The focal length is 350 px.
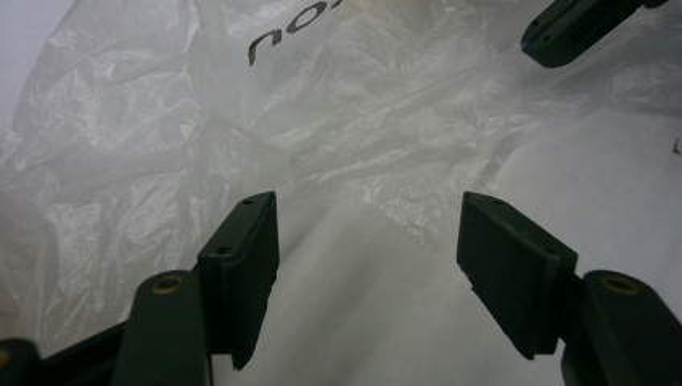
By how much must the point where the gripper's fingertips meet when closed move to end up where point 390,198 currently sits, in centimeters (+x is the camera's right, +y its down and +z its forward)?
(1.4, -0.4, 5.4)

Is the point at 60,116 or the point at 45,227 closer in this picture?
the point at 45,227

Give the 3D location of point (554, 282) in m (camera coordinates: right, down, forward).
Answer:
(0.042, 0.017, 0.067)

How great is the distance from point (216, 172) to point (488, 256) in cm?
13.7

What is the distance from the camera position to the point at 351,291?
149 millimetres

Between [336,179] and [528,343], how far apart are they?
0.375 ft

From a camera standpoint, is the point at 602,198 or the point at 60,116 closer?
the point at 602,198

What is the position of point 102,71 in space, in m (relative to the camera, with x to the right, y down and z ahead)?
(-0.145, -0.074, 0.211)

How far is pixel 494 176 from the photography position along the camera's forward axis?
0.169 meters

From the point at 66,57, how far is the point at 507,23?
0.892 ft

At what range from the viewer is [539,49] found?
17.2 centimetres

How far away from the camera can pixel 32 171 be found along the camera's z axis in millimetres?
181

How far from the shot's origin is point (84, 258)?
0.156 meters

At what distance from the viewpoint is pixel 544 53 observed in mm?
173

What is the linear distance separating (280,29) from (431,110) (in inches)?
4.24

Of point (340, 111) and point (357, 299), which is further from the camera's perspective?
point (340, 111)

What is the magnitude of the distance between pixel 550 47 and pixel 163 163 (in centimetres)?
20.4

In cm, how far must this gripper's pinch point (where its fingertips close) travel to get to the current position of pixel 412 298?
5.5

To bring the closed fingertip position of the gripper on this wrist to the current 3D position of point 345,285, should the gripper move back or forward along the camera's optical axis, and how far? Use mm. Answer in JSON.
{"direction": "forward", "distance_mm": 38}

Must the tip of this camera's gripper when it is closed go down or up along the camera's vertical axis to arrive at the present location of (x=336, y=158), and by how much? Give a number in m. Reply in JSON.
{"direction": "up", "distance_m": 0.024}

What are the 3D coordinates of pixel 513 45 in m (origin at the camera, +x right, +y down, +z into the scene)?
(0.102, -0.085, 0.201)

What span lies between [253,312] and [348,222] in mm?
88

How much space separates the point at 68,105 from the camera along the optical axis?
0.660 feet

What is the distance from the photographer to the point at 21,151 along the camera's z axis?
0.616 feet

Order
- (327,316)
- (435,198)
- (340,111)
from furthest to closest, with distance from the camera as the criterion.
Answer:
1. (340,111)
2. (435,198)
3. (327,316)

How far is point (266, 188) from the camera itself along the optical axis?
0.172m

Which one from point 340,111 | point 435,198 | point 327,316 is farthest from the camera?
point 340,111
